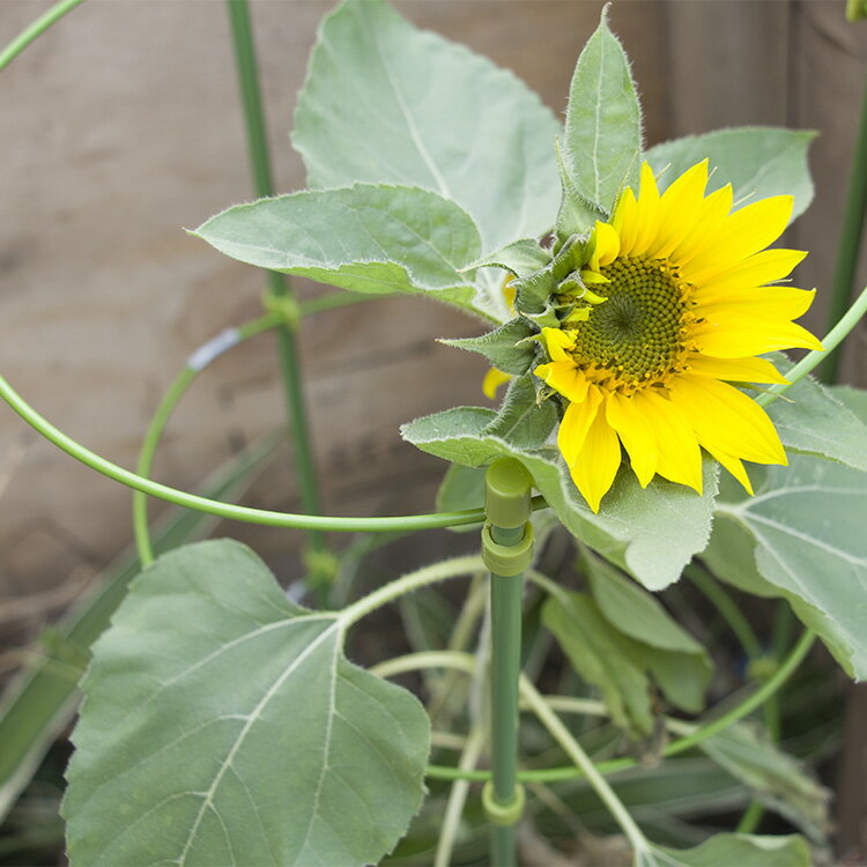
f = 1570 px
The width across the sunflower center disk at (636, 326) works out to 5 cm.
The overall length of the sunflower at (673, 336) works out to 12 cm.
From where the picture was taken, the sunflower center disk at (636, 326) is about 56 cm away.
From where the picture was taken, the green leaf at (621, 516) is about 54 cm away.
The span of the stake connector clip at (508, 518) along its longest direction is 4 cm.
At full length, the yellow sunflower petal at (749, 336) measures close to 5 cm.
